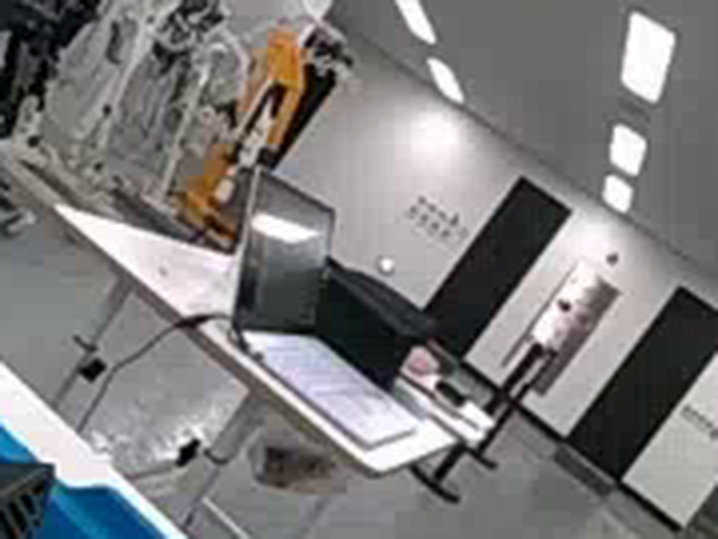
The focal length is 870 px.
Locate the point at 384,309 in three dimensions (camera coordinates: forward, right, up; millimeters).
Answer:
(1487, 44, -67)

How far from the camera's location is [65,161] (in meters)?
5.046

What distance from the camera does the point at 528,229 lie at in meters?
8.423

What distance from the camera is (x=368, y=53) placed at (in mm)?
8450

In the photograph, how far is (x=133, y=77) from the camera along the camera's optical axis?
5.061m

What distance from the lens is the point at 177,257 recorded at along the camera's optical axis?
1.434m

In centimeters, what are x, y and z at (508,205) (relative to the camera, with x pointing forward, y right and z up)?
(843.9, 145.5, 62.9)

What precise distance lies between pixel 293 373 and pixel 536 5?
483.3cm

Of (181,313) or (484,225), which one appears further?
(484,225)

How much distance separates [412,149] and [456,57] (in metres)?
1.103

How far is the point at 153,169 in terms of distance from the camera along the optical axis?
18.621 ft

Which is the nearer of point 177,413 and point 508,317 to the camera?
point 177,413

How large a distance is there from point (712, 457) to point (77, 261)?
677.8cm

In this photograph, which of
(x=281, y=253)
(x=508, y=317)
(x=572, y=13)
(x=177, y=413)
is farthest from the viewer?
(x=508, y=317)

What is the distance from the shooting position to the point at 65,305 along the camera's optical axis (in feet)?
10.502

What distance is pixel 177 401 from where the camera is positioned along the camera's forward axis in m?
3.148

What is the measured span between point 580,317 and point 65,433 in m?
8.274

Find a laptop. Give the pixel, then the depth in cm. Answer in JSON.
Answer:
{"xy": [325, 385], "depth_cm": 124.5}
